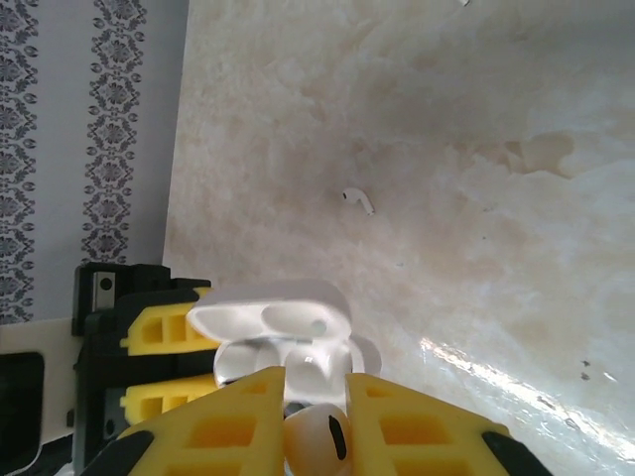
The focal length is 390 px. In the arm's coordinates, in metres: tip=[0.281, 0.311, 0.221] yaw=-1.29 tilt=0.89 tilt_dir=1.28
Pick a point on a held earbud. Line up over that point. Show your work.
Held earbud: pixel (316, 441)
Where the gripper would land: (320, 389)
Error right in the picture ~ 0.009 m
Error up in the picture ~ -0.006 m
Picture right, in the arm's axes = (cos(yaw), sin(yaw)) = (cos(-1.29), sin(-1.29)) = (0.277, -0.961)
Picture up, in the arm's axes = (-sin(yaw), cos(yaw)) = (0.961, 0.277)
Move = error right * picture right + error up * picture up = 0.009 * (0.277, -0.961) + (-0.006) * (0.961, 0.277) = (-0.003, -0.010) m
New position = tip + move = (0.281, 0.311) + (-0.003, -0.010) = (0.278, 0.301) m
Length of the move = sqrt((-0.003)**2 + (-0.010)**2) = 0.010 m
Lined up before moving (within 0.02 m)? 0.010 < 0.02, so yes
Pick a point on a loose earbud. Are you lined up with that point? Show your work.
Loose earbud: pixel (359, 201)
Where the gripper would land: (320, 389)
Error right in the picture ~ -0.158 m (measured in the arm's xy plane; from this camera angle, the point appears right of the landing spot)
Error up in the picture ~ 0.069 m
Picture right, in the arm's axes = (cos(yaw), sin(yaw)) = (cos(-1.29), sin(-1.29)) = (0.277, -0.961)
Picture up, in the arm's axes = (-sin(yaw), cos(yaw)) = (0.961, 0.277)
Move = error right * picture right + error up * picture up = -0.158 * (0.277, -0.961) + 0.069 * (0.961, 0.277) = (0.023, 0.171) m
New position = tip + move = (0.281, 0.311) + (0.023, 0.171) = (0.304, 0.482) m
Length of the move = sqrt(0.023**2 + 0.171**2) = 0.173 m
Lined up (within 0.02 m)? 0.173 >= 0.02, so no
